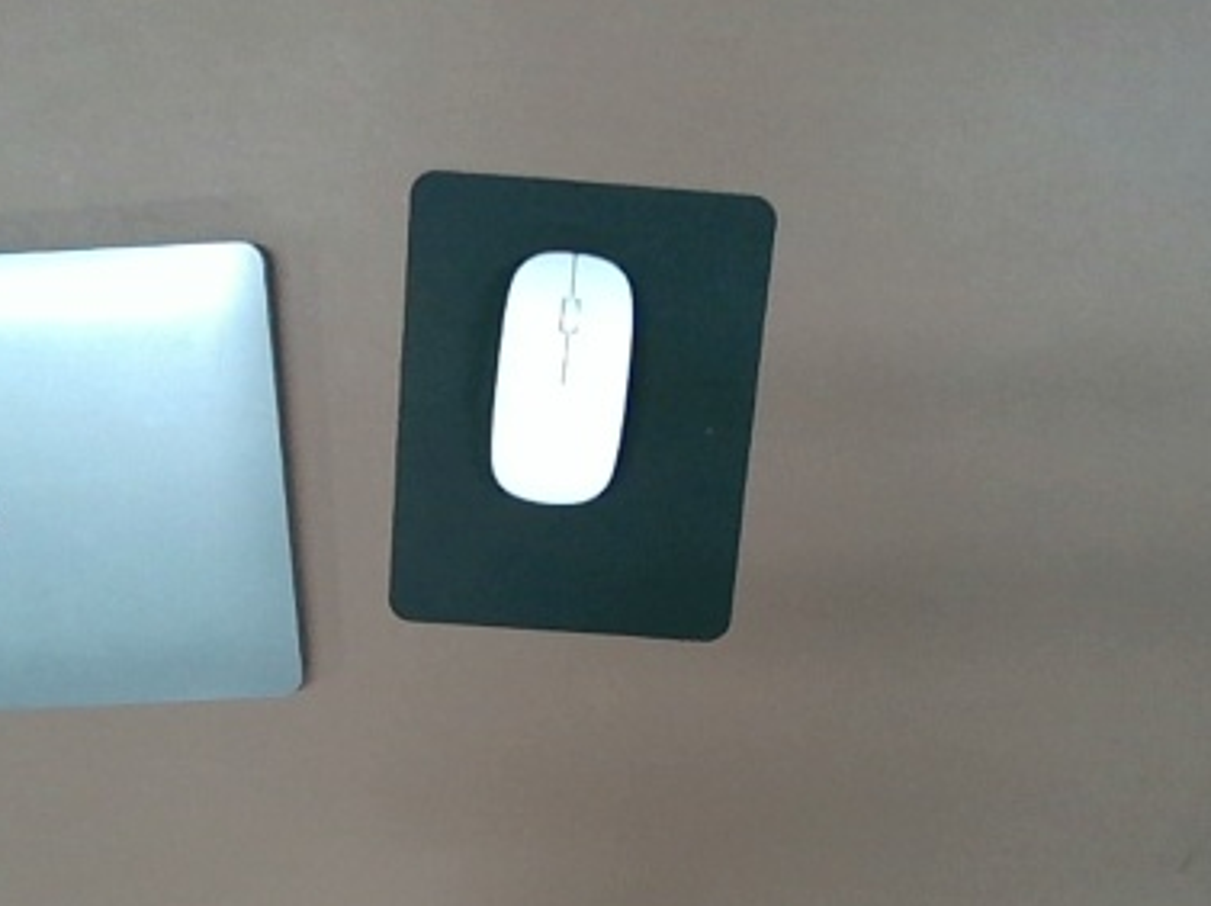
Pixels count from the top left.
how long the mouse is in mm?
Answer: 112 millimetres
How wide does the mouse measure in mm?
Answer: 59 millimetres
